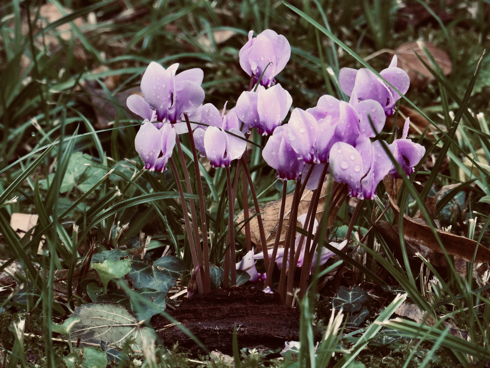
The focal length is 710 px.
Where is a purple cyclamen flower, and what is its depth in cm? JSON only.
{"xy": [168, 95], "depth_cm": 34.6}
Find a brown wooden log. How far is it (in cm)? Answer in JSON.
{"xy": [228, 314], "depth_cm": 38.0}
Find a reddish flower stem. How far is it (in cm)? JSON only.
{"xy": [201, 207], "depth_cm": 38.1}
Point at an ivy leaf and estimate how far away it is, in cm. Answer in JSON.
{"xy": [110, 326], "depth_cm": 38.3}
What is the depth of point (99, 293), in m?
0.399
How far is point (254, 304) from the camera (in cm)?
38.3
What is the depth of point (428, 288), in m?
0.409
